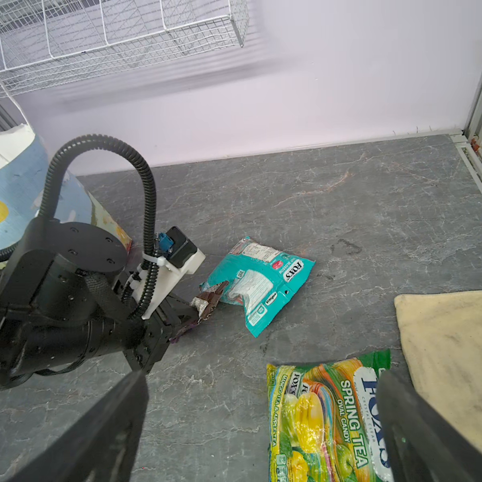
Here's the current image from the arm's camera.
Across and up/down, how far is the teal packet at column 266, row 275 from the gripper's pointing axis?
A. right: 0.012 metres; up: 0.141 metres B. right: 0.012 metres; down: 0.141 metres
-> B
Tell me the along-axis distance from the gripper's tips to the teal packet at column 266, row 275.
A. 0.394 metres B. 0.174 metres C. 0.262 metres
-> C
